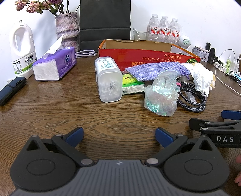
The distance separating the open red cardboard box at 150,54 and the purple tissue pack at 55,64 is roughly 10.2 inches.
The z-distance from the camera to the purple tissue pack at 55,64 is 10.0 inches.
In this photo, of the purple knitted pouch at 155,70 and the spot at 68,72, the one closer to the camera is the purple knitted pouch at 155,70.
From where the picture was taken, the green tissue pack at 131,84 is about 8.7 inches away.
